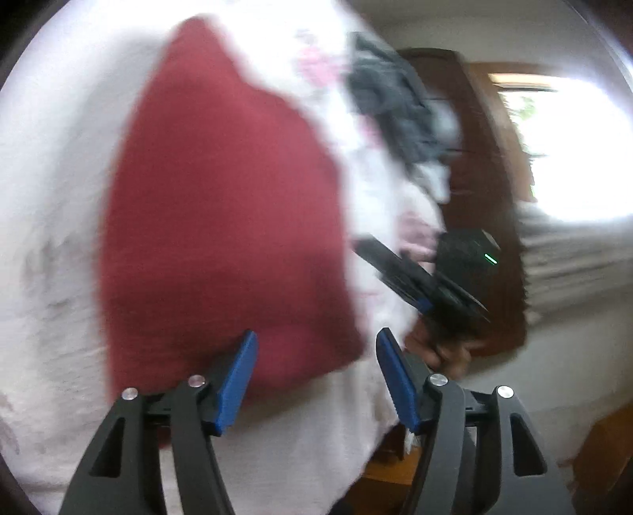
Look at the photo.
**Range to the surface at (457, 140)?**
945 millimeters.

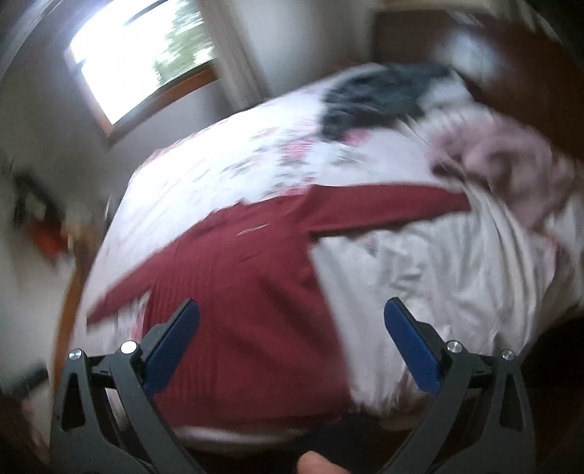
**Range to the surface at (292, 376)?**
324 millimeters.

